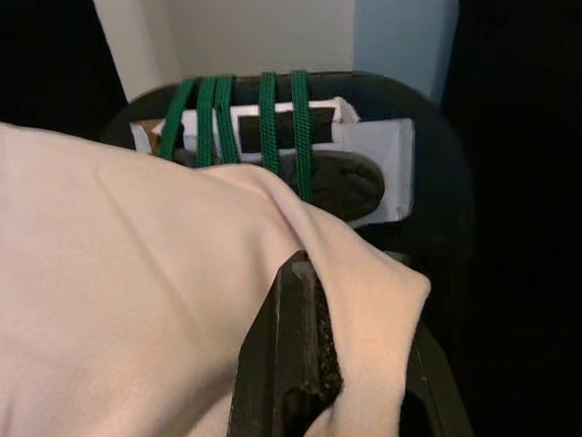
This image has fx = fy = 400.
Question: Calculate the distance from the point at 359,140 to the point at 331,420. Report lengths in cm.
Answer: 33.7 cm.

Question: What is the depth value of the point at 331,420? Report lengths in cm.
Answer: 6.2 cm.

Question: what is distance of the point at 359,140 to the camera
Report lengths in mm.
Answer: 377 mm.

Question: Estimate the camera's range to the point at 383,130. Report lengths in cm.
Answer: 37.2 cm.

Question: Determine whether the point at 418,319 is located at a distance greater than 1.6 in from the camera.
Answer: Yes.

